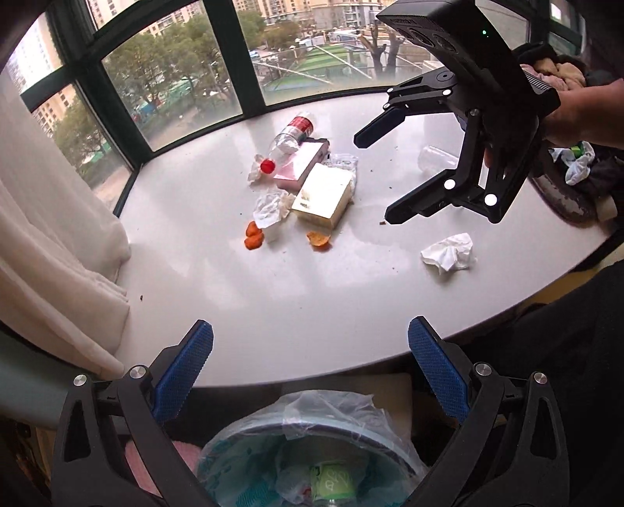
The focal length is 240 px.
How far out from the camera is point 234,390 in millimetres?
304

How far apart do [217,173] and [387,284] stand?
19.30 inches

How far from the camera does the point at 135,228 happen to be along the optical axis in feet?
1.736

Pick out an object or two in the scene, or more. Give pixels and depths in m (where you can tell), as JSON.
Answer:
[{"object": "loose tissue", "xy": [448, 254], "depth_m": 0.325}, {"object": "gold box", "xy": [323, 196], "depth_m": 0.403}, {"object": "white table", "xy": [272, 311], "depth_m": 0.351}, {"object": "red cap", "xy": [267, 167], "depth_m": 0.481}, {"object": "lined trash bin", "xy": [312, 448]}, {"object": "pink box", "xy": [300, 163], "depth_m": 0.474}]

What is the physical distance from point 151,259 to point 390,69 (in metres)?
0.948

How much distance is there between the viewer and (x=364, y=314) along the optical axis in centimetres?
32.4

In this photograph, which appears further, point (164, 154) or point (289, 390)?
point (164, 154)

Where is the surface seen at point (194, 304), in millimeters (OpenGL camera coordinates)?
(-201, -88, -379)

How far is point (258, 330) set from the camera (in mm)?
338

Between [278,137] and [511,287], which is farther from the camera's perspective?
[278,137]

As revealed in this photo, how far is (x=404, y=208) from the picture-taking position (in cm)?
14.0

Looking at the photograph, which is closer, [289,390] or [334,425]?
[334,425]

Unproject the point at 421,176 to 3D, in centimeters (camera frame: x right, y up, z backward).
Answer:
(23.3, 16.0, -44.5)

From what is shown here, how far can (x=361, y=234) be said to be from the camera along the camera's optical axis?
0.396 metres

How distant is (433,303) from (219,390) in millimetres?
346

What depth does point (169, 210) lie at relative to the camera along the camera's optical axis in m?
0.531

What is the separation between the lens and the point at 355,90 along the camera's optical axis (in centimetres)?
69.1

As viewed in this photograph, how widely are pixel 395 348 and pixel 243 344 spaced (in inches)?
8.53
